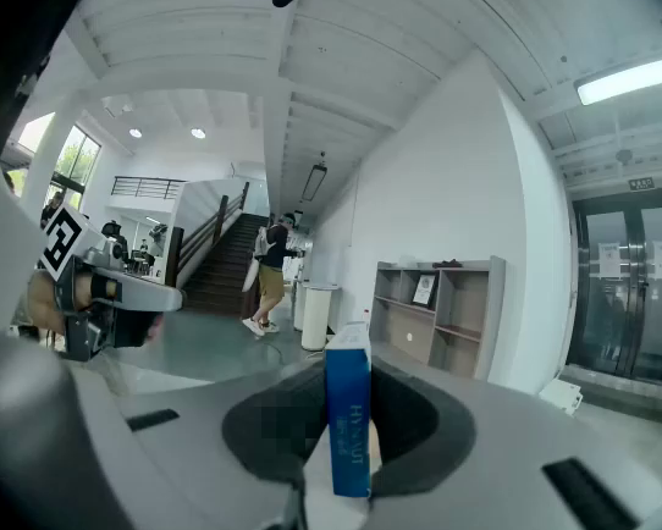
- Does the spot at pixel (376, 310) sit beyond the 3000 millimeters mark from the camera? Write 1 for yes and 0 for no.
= 0
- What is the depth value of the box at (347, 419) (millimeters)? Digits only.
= 81
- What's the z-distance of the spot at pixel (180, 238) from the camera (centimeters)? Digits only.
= 253.7
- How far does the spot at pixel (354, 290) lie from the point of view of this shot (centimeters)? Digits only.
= 197.1
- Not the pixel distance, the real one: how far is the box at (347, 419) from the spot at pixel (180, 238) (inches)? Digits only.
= 137.5
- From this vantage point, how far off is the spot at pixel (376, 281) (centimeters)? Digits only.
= 133.7
